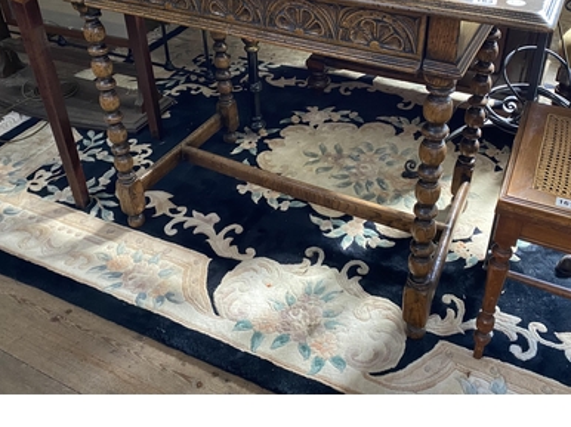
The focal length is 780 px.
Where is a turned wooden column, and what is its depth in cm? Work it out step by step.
Location: (429, 173)
Endpoints: (414, 336), (444, 19)
Size in the image = √((444 − 414)² + (336 − 19)²) = 318 px
Real size ≈ 61.6 cm
Distance from the camera = focal length × real size ÷ size in the image = 780 × 61.6 ÷ 318 = 151.1 cm
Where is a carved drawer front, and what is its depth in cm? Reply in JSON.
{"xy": [261, 15], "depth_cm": 150.7}
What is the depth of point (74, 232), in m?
2.004
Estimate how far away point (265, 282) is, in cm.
183.4
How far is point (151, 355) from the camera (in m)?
1.671
